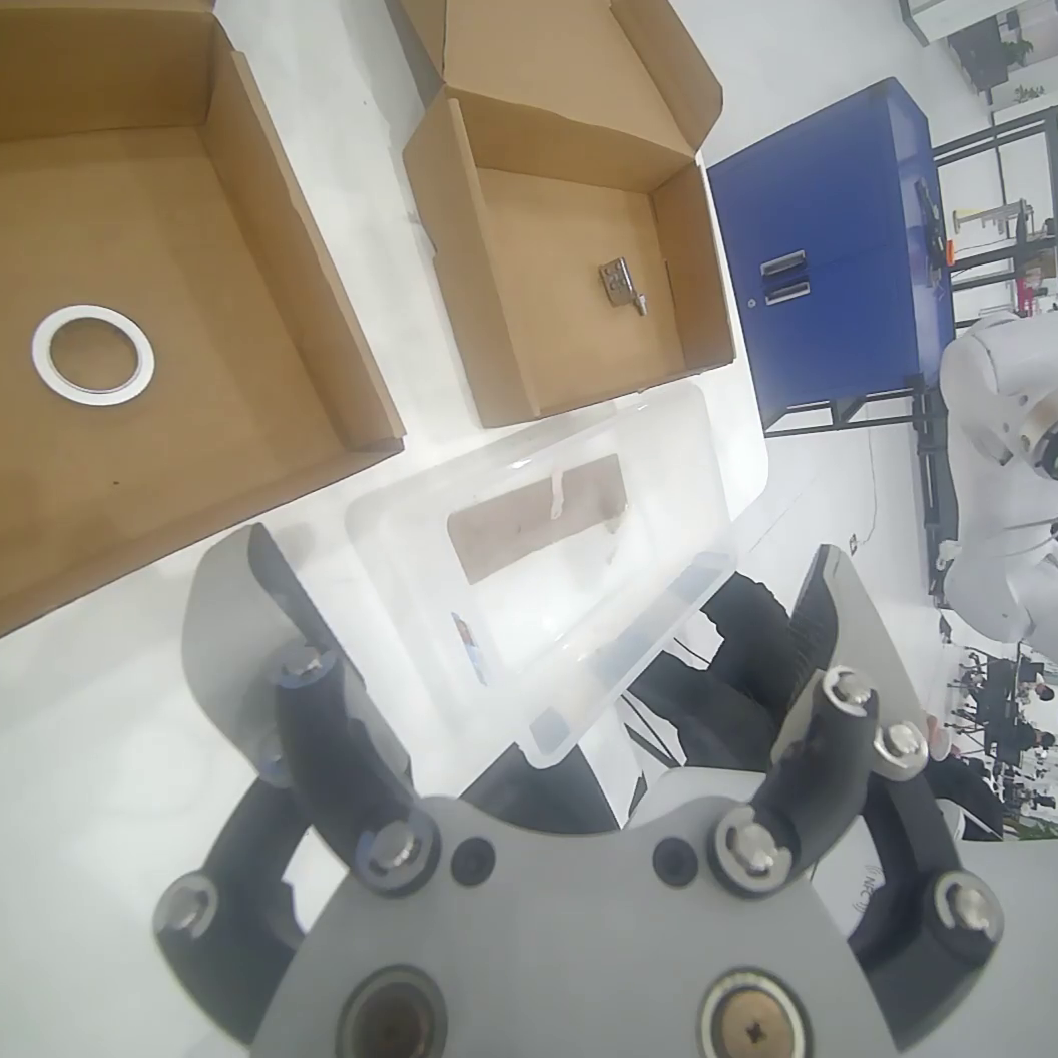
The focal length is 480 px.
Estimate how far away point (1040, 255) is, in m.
2.974
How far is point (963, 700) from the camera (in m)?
5.419
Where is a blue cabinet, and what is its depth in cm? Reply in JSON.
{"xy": [832, 241], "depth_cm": 107.7}
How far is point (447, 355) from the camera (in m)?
0.372
